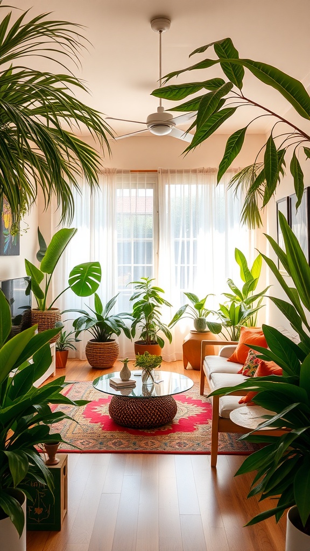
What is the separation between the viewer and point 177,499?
2.66 m

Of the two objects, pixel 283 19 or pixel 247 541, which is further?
pixel 283 19

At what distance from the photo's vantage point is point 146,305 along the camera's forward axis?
5.68 m

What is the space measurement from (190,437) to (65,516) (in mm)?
1331

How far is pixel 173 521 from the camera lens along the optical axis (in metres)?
2.42

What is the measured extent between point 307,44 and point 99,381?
316 centimetres

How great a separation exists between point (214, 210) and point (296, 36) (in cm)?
286

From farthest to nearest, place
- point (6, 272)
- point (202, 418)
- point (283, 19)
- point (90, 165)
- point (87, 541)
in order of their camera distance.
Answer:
point (6, 272) > point (202, 418) > point (283, 19) > point (87, 541) > point (90, 165)

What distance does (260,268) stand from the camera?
5801 mm

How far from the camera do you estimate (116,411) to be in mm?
3748

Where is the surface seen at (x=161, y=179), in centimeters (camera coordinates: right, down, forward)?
(9, -127, 614)

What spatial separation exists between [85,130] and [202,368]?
3481 mm

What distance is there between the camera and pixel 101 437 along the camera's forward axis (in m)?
3.53

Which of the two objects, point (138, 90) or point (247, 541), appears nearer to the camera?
point (247, 541)

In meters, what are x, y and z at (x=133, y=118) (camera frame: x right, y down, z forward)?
(-0.26, -1.89, 5.59)

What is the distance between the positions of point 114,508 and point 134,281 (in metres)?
3.91

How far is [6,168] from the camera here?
4.56 ft

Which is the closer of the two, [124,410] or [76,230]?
[124,410]

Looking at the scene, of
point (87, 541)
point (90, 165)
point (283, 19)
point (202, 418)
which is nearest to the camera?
point (90, 165)

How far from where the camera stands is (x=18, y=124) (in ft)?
4.36

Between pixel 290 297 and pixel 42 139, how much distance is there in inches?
40.8

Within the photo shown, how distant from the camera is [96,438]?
352 centimetres

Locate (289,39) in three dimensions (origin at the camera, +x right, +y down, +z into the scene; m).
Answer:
(1.00, -1.76, 3.45)
